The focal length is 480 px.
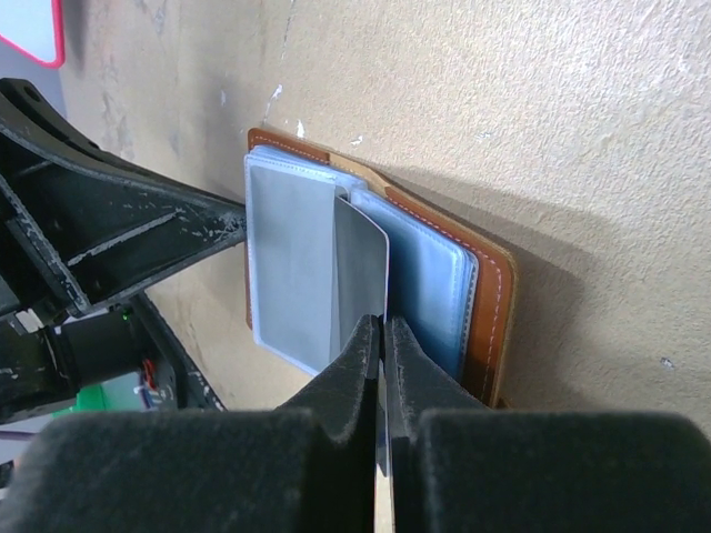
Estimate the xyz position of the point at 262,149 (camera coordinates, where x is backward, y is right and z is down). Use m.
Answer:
(-0.208, -0.039, -0.050)

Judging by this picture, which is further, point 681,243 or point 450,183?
point 450,183

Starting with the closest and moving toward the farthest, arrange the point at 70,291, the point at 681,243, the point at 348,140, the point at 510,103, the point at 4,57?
the point at 681,243, the point at 510,103, the point at 348,140, the point at 70,291, the point at 4,57

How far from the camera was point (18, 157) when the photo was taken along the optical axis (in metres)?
0.199

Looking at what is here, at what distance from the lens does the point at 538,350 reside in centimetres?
12.9

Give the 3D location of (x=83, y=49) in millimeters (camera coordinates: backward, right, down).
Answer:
(-437, -236, -189)

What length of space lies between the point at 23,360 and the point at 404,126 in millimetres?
387

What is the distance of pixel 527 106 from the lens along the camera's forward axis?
0.116 meters

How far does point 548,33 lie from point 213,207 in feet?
0.517

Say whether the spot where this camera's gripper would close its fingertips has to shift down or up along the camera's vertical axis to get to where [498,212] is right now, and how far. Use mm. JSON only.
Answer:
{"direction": "up", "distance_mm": 32}

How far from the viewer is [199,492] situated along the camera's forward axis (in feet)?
0.102

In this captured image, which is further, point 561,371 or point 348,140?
point 348,140

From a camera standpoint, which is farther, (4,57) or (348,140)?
(4,57)

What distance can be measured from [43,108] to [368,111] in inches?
6.18

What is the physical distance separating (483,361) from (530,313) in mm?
18

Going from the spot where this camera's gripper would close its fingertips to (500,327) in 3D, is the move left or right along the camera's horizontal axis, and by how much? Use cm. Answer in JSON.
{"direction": "right", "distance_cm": 2.9}

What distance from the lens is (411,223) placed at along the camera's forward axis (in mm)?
139

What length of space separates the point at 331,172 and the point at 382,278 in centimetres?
5.0

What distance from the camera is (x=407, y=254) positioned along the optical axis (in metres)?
0.141

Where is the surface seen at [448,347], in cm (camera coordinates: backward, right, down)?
(-13.2, 2.6, 2.2)

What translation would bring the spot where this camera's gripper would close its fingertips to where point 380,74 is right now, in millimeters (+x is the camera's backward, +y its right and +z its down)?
(-5, 0, -79)

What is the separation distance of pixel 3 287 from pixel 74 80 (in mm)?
378

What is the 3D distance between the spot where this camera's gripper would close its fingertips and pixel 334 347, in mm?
48

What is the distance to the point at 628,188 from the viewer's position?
101 millimetres

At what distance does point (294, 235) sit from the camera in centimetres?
19.6

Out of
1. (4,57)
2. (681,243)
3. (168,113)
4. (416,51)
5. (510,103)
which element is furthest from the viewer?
(4,57)

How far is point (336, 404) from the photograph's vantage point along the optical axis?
0.079 metres
